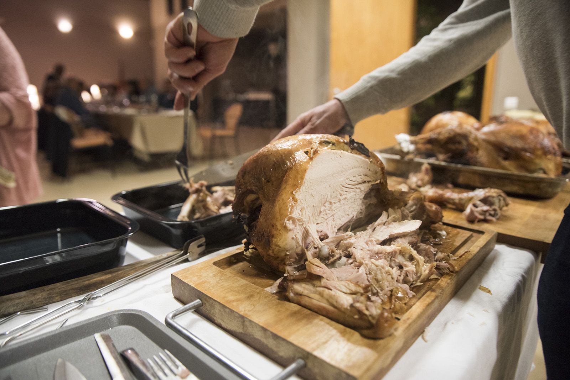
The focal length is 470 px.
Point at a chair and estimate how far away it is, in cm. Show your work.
Pixel: (86, 135)
Endpoints: (55, 108), (115, 170)
Apparent size = sqrt((115 - 55)**2 + (170 - 108)**2) = 86 px
Actual size ~ 82.8 cm
Depth = focal length * actual size / apparent size = 470 * 82.8 / 86 = 452.5 cm
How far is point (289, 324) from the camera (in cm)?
81.8
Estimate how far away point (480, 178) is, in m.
1.594
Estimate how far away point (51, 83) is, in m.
4.393
